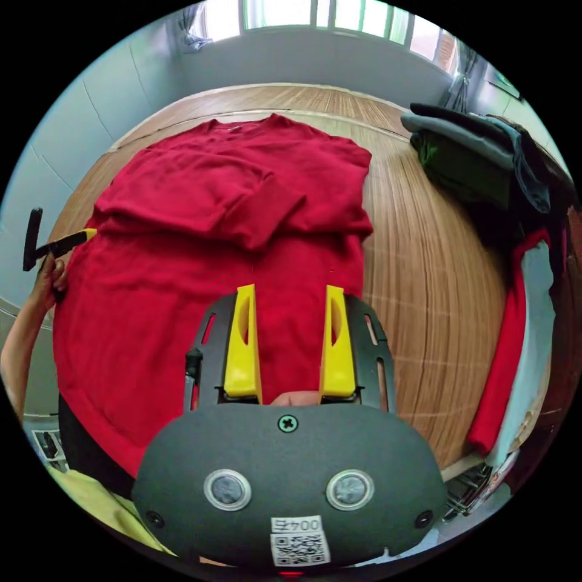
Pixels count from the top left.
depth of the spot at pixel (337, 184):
0.225 meters
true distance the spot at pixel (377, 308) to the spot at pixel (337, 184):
0.194 meters
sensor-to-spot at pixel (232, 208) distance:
0.200 meters
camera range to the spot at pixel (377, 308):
0.211 meters
